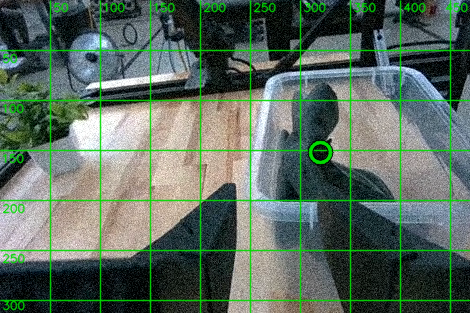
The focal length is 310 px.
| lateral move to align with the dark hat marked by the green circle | Right: 5.0 cm. |
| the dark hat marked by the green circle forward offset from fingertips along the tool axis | 15.7 cm. |
